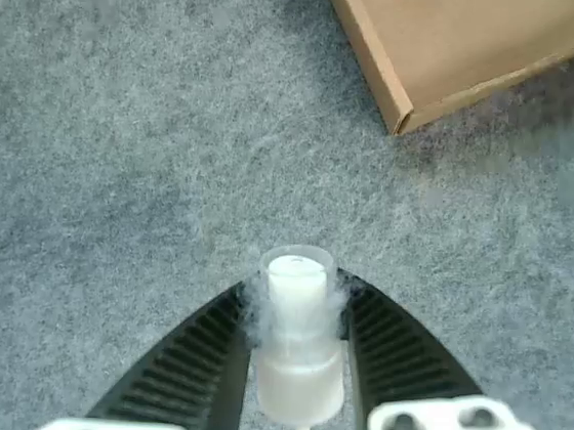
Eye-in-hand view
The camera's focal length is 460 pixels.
distance camera the cardboard box at (460, 47)
a) 66 millimetres
b) 117 millimetres
c) 209 millimetres
c

what's the real distance the spot at pixel (162, 165) to the cardboard box at (460, 47)
a) 90 millimetres
b) 33 millimetres
c) 54 millimetres
d) 149 millimetres
d

Tell me if the spot at pixel (7, 106) is nearer to the camera than 200 millimetres.
a) Yes
b) No
b

depth of the spot at pixel (118, 39)
a) 231 millimetres
b) 141 millimetres
a

From the viewpoint of this shot, is the spot at pixel (404, 400) under 45 millimetres away?
a) Yes
b) No
b

What's the distance from my viewpoint to the spot at pixel (162, 165)?
a) 431 millimetres
b) 228 millimetres
b

